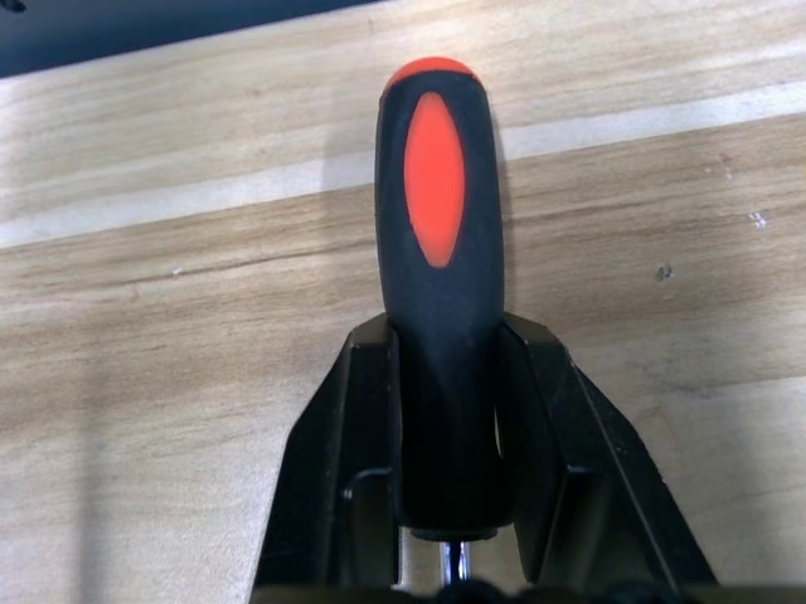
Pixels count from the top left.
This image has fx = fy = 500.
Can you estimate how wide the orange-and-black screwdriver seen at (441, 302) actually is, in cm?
I'd say 2.3 centimetres.
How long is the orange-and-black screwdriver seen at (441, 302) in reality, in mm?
About 93 millimetres, I think.
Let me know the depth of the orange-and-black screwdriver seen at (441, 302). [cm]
9.0 centimetres or so.
